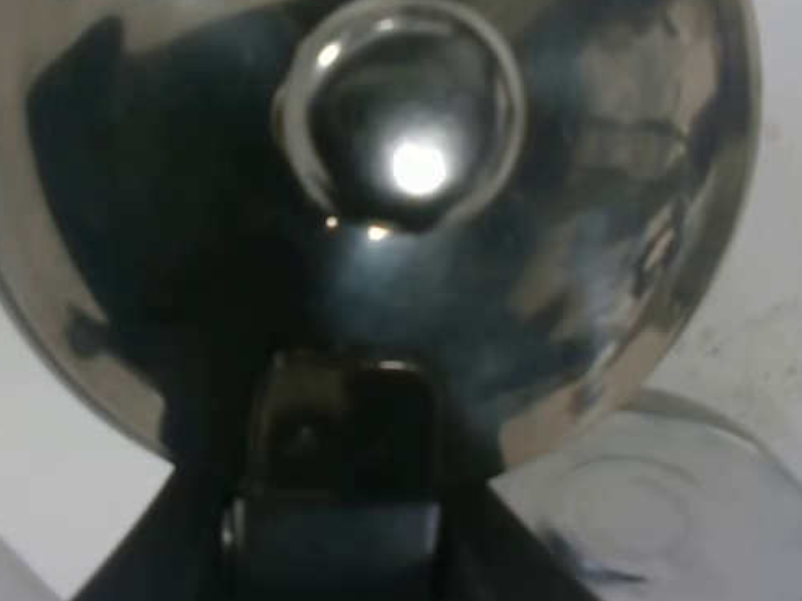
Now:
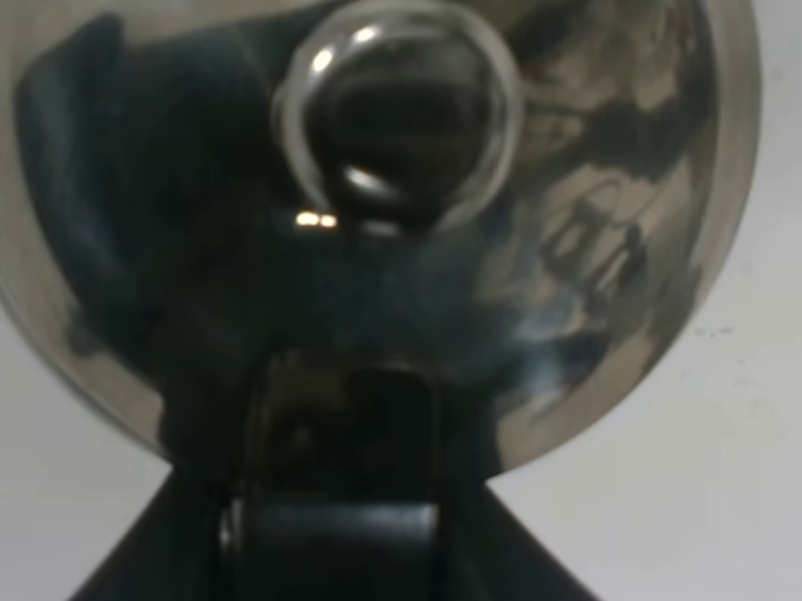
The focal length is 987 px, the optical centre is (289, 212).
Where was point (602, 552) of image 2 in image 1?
out of view
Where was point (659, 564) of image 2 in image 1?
out of view
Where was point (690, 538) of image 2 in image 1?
out of view
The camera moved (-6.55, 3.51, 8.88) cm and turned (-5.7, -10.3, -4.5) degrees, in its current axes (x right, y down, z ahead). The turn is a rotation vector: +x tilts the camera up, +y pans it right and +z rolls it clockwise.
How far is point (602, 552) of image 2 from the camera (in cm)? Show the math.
Match in image 1: out of view, so can't triangulate
Estimated depth ≈ 31.3 cm
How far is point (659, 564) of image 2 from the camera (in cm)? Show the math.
Match in image 1: out of view, so can't triangulate
Estimated depth ≈ 30.3 cm
